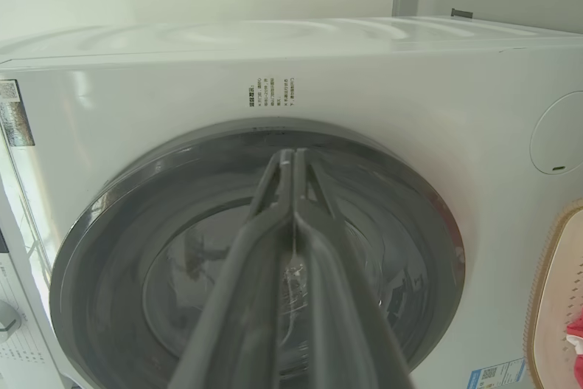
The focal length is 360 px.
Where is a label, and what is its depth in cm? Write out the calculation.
Location: (270, 92)
Edge pixels: (248, 91), (295, 91)
Apparent size = 295 - 248 = 47 px
True size ≈ 4.8 cm
Distance = focal length · true size / apparent size = 360 · 4.8 / 47 = 36.8 cm
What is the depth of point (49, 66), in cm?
32.0
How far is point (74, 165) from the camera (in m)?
0.36
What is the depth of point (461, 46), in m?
0.39
